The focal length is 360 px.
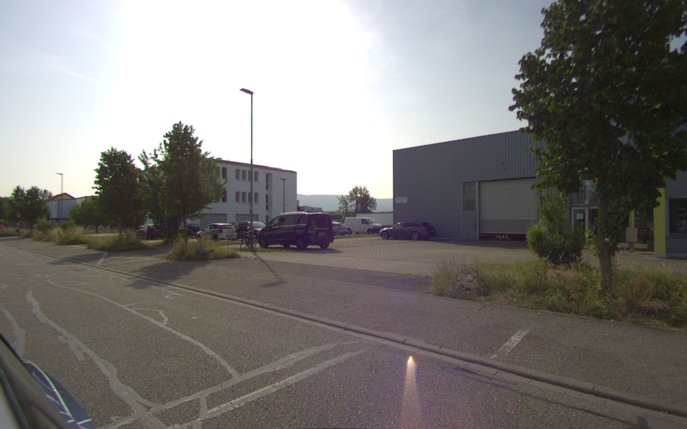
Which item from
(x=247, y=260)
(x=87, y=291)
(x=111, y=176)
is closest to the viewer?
(x=87, y=291)

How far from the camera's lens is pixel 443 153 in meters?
29.4

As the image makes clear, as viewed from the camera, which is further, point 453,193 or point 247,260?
point 453,193

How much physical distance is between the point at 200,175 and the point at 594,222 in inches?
619

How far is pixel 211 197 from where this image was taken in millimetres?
16431

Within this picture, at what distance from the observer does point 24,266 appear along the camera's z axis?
14.3 m

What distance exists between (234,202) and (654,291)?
4775cm

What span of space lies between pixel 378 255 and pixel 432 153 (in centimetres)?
1746

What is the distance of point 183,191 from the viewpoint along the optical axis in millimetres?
14970

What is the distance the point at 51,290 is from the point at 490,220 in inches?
1033

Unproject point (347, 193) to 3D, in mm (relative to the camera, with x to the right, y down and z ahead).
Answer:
(2006, -3892, 74259)

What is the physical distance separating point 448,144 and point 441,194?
3.98 metres

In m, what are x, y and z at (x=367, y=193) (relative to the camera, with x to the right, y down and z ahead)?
(6.23, -4.00, 75.68)

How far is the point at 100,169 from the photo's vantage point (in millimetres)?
20779

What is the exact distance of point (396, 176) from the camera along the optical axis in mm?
32433

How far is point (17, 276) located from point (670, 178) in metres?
15.8

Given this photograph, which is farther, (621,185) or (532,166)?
(532,166)

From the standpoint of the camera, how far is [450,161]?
29.0 metres

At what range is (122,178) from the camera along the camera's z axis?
71.0ft

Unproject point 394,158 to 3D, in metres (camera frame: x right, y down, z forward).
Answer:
(5.11, -4.85, 32.51)

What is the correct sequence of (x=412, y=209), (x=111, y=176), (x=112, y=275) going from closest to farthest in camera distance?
(x=112, y=275)
(x=111, y=176)
(x=412, y=209)

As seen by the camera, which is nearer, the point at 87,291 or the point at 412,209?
the point at 87,291

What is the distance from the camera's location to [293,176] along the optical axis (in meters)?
57.3
